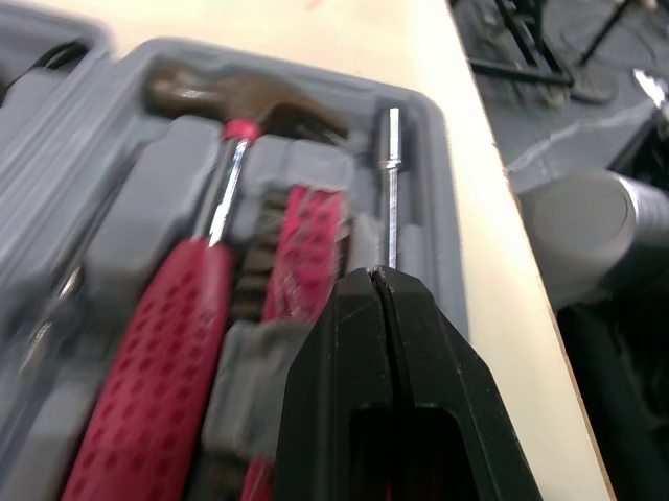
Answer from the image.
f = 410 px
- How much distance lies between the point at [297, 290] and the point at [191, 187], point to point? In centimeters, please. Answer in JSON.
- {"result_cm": 4.7}
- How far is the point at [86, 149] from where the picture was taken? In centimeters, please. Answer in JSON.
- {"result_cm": 12.1}
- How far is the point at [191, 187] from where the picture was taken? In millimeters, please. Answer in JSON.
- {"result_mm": 122}
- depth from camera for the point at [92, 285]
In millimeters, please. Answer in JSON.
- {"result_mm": 101}
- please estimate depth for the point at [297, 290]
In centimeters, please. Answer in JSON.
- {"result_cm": 10.7}
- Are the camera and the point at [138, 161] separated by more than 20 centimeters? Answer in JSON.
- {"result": false}
